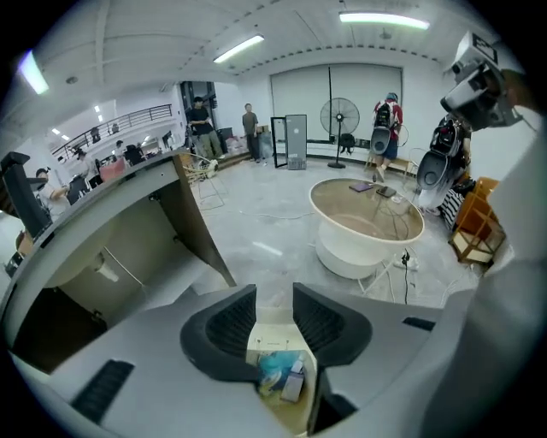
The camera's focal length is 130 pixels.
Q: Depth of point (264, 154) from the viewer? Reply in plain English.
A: Point (264, 154) has a depth from the camera of 3.56 meters.
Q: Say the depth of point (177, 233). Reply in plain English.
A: By my estimate, point (177, 233) is 0.68 meters from the camera.
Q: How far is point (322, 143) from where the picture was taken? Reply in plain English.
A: In this image, the depth of point (322, 143) is roughly 3.07 meters.
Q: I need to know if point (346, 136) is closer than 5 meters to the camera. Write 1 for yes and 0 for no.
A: 1
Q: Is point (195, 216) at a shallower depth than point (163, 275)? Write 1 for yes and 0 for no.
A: 1
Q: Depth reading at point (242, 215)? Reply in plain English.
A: From the viewpoint of this photo, point (242, 215) is 1.36 meters away.
